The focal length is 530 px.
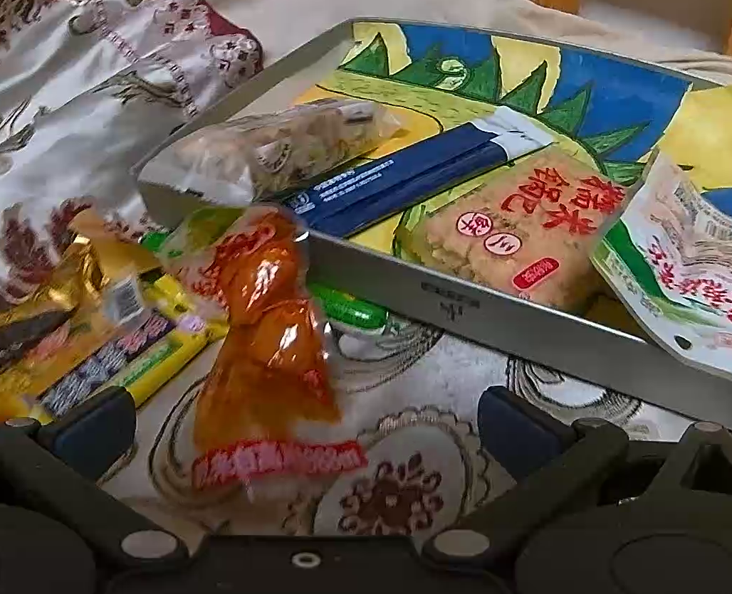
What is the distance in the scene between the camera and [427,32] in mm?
377

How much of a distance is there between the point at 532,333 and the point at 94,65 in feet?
1.14

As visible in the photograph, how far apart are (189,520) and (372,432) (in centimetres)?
7.5

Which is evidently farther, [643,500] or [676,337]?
[676,337]

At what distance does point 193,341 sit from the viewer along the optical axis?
0.22 m

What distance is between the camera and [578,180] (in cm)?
24.0

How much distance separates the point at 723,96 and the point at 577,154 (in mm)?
130

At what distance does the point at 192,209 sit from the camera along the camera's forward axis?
0.789 ft

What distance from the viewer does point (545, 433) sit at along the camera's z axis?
0.330 feet

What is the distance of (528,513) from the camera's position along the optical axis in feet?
0.21

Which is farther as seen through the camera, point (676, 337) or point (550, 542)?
point (676, 337)

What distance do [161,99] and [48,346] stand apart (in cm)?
19.4

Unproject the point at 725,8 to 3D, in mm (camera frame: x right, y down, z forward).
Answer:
(327, -241, 337)

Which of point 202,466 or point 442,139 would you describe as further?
point 442,139

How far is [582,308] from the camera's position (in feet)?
0.68

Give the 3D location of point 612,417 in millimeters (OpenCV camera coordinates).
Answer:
(95, 47, 186)

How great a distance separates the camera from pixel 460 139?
0.29 metres

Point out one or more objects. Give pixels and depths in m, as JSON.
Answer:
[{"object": "metal tray", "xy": [443, 303], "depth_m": 0.203}, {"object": "orange packet", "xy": [265, 335], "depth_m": 0.196}, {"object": "rice cake packet", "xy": [522, 228], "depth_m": 0.225}]
